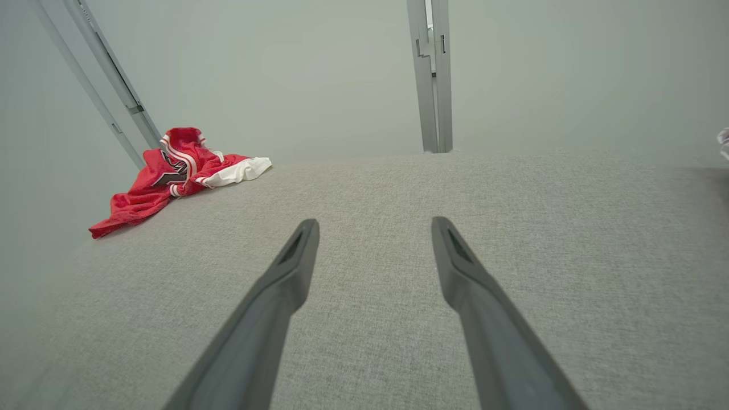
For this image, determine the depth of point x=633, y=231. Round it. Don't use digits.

Twenty-two centimetres.

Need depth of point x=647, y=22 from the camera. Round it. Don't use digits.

Forty-seven centimetres.

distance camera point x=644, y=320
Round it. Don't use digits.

Sixteen centimetres.

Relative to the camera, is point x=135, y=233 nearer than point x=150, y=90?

Yes.

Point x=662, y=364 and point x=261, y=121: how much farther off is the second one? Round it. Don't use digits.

Seventy-one centimetres.

